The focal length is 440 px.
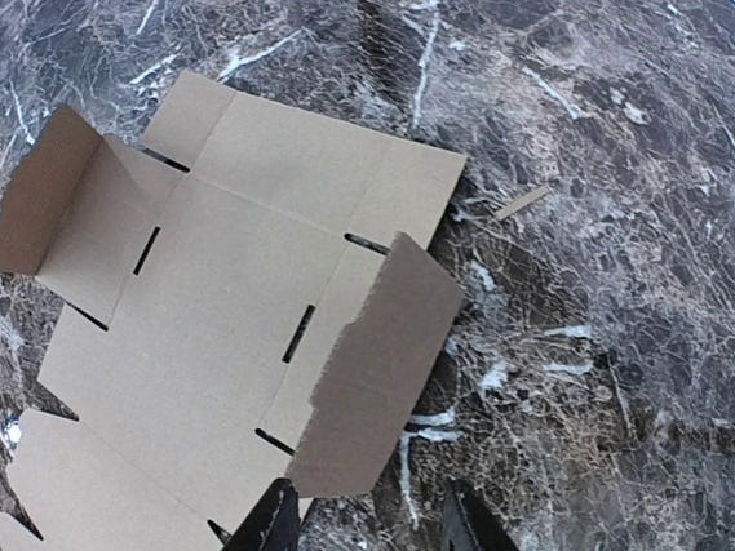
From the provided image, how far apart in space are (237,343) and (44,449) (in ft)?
0.539

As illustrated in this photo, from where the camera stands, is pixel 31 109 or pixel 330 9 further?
pixel 31 109

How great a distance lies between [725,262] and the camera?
0.180m

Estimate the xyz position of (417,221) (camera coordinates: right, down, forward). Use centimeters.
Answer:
(2.4, -2.6, 21.0)

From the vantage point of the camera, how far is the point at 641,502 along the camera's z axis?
0.164 metres

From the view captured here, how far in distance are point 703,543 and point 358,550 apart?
0.585 ft

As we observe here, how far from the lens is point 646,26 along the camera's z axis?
0.704ft

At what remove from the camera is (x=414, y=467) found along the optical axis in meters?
0.187

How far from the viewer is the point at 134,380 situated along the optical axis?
8.51 inches

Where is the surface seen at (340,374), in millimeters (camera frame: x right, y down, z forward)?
(-9, 33, 142)

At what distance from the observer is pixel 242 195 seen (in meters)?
0.229

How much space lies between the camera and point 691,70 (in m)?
0.204

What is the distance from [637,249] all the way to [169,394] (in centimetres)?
24.9

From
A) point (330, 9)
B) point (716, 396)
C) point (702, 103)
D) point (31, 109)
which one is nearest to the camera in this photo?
point (716, 396)

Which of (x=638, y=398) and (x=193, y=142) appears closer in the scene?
(x=638, y=398)

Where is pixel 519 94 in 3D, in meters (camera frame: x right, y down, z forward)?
(0.083, -0.098, 0.217)

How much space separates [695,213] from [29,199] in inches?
14.45

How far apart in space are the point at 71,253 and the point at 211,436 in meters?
0.145

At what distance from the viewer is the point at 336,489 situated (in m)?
0.155

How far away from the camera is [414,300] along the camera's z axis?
16.5 cm

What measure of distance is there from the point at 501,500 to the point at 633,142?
0.194 m

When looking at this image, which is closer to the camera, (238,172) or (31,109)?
(238,172)

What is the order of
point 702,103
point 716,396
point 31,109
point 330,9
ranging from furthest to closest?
point 31,109, point 330,9, point 702,103, point 716,396
